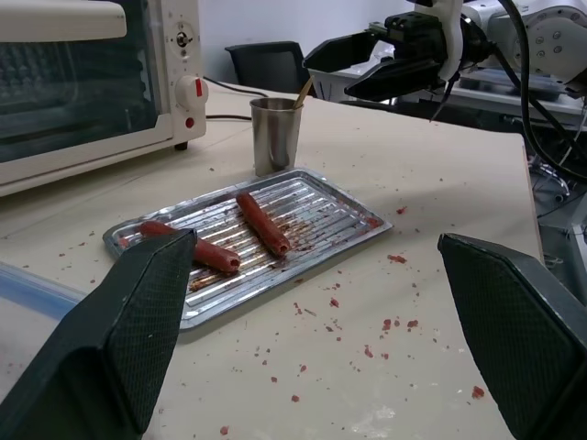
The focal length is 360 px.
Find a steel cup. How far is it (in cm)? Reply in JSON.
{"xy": [276, 137], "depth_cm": 40.5}
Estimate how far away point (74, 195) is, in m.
0.36
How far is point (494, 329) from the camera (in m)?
0.08
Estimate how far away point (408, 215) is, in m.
0.37
